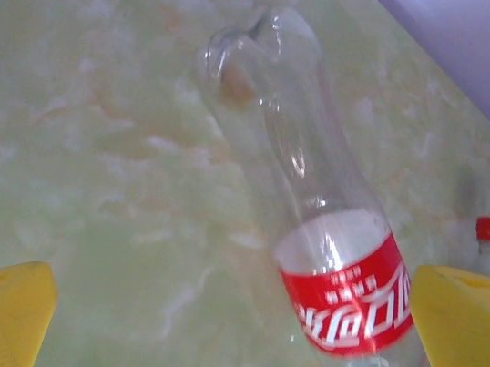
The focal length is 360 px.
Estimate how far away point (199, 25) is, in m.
0.20
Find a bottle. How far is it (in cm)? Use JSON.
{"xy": [346, 330], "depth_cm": 16.2}
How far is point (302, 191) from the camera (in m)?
0.17
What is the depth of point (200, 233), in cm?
18.8
